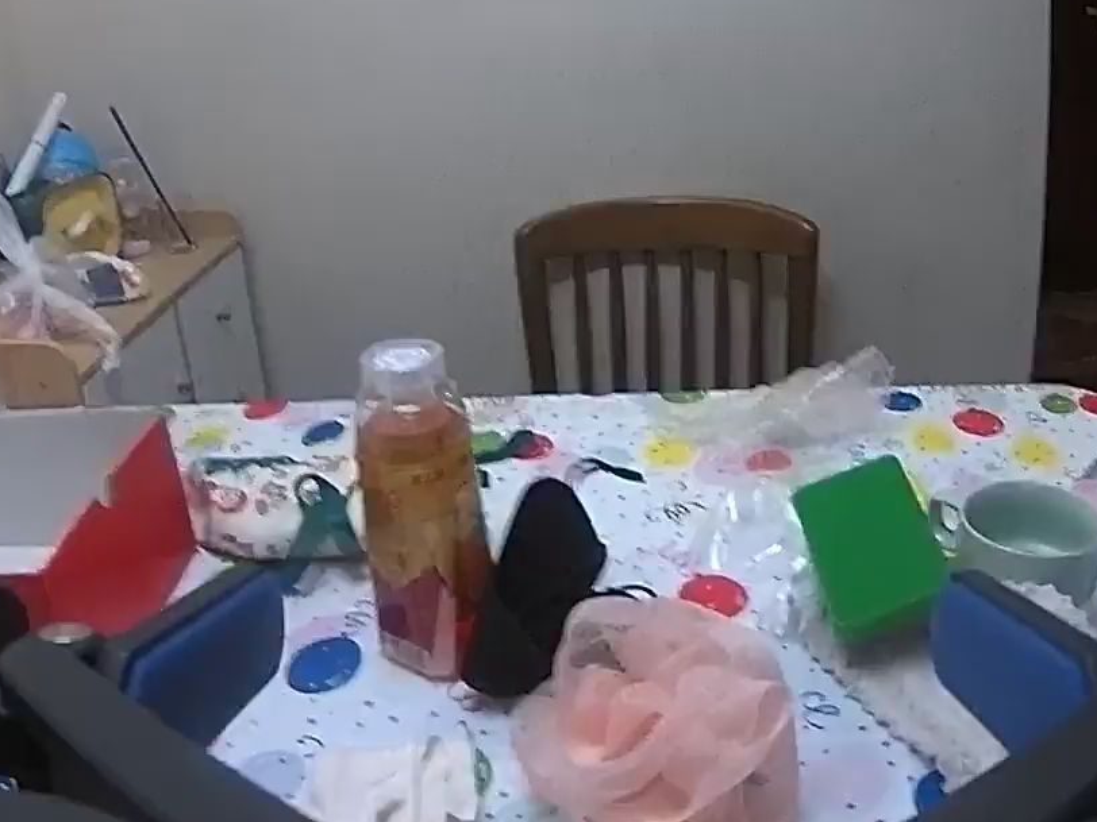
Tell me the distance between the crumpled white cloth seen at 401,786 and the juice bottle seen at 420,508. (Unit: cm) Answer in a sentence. The distance from the crumpled white cloth seen at 401,786 to the juice bottle seen at 420,508 is 13.9 cm.
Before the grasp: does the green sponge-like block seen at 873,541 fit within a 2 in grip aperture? No.
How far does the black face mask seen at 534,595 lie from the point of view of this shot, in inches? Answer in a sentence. The range from the camera to the black face mask seen at 534,595 is 20.6 in.
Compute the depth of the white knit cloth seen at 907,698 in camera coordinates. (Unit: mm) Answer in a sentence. In this image, the depth of the white knit cloth seen at 907,698 is roughly 481 mm.
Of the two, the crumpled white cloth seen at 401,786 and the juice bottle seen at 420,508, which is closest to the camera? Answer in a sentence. Checking the crumpled white cloth seen at 401,786 against the juice bottle seen at 420,508, the one with less depth is the crumpled white cloth.
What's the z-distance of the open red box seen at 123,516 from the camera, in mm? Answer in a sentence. The open red box seen at 123,516 appears at a camera distance of 542 mm.
